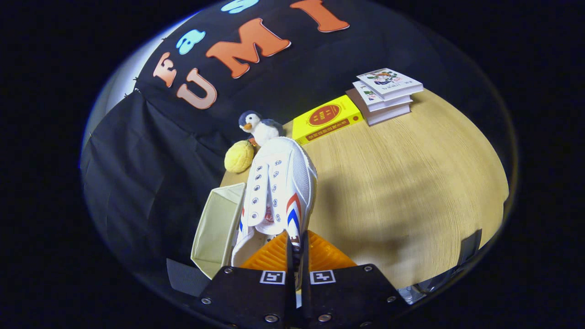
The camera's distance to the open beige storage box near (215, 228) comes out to 367mm.
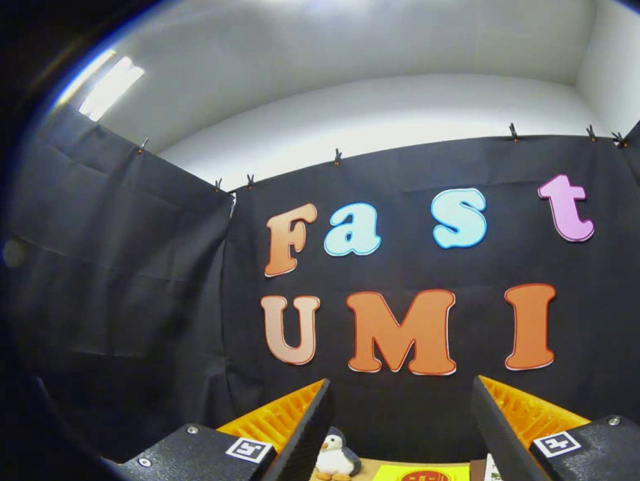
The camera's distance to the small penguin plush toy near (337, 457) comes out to 523mm.
